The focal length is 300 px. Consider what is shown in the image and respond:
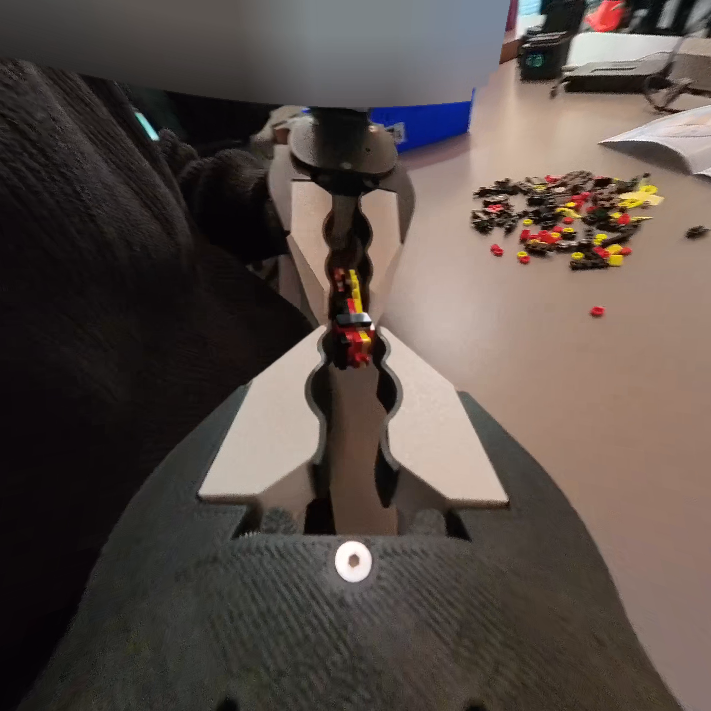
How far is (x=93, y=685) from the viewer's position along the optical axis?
1.50 inches

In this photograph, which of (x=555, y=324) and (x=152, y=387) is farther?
(x=555, y=324)

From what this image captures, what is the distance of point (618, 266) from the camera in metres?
0.262

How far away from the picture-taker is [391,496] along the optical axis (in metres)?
0.077

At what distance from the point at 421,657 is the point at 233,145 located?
1.275m

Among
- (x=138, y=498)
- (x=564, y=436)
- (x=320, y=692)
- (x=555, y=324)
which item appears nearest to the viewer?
(x=320, y=692)

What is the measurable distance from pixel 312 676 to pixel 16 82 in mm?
235

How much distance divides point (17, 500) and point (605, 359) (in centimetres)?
32.7

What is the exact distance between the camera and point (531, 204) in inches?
13.65

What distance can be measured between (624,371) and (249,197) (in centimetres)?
36.6

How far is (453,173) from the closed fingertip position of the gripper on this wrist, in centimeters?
41.0

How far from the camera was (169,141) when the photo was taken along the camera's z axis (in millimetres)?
331

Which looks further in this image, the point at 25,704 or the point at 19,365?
the point at 19,365

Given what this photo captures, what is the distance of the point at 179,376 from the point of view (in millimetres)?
188

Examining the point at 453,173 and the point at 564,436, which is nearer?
the point at 564,436

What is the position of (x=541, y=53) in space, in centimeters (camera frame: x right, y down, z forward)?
(34.4, -55.7, 55.0)

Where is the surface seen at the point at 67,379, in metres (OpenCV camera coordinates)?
(-0.125, 0.011, 0.130)

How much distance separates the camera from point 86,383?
0.136 meters

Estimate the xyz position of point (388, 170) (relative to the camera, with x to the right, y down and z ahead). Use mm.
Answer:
(22, -123, 198)

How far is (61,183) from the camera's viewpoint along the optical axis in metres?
0.133

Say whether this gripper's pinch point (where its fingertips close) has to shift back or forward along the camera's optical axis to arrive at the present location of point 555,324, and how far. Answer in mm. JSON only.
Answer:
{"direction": "forward", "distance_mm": 91}

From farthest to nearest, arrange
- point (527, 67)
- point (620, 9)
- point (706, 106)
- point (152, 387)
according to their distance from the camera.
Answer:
point (620, 9) → point (527, 67) → point (706, 106) → point (152, 387)

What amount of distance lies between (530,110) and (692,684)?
0.687 m

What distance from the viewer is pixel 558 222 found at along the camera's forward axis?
317 mm

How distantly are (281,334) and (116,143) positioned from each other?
0.167m

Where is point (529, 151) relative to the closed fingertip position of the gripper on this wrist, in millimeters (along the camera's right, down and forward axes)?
(247, -275, 271)

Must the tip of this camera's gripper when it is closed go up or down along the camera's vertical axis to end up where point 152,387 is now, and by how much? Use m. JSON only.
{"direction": "down", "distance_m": 0.032}
